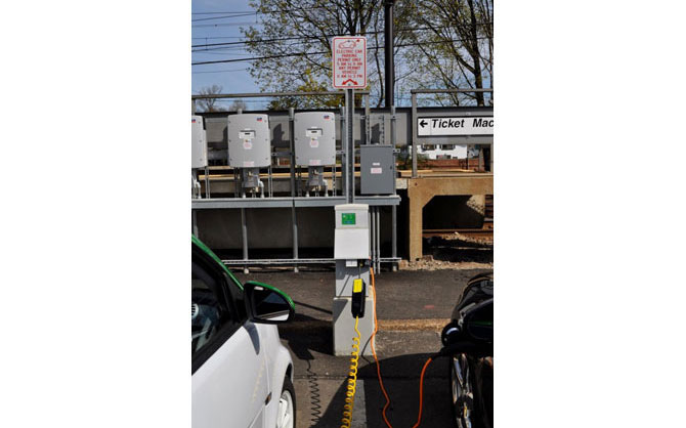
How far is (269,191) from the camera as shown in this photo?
29.0 ft

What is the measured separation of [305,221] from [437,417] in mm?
6082

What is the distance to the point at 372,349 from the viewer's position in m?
5.13

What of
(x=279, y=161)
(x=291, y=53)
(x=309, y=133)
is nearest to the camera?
(x=309, y=133)

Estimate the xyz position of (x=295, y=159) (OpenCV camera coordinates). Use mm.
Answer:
(-733, -843, 8570)

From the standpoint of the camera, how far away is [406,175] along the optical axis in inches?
348

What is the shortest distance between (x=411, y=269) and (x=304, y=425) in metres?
5.03

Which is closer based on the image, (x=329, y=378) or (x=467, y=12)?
(x=329, y=378)

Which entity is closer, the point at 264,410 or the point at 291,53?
the point at 264,410

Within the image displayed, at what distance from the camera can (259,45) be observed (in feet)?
58.9

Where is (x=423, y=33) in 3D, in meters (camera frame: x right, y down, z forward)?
(2.44, -5.49, 16.92)

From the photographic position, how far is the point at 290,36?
17.8 metres

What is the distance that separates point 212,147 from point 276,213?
1.55 m

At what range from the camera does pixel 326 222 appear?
9.77m

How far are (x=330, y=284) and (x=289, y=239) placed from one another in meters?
1.93

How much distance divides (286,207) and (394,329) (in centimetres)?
399

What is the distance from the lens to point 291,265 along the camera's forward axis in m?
9.20

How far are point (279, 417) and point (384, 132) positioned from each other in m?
6.35

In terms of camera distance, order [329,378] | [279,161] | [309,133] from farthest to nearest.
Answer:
[279,161] → [309,133] → [329,378]

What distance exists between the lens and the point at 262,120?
8352mm

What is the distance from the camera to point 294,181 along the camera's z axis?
28.7 ft

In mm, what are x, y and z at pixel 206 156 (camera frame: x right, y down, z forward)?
(-2083, -881, 8484)

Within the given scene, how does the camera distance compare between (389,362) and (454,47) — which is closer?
(389,362)
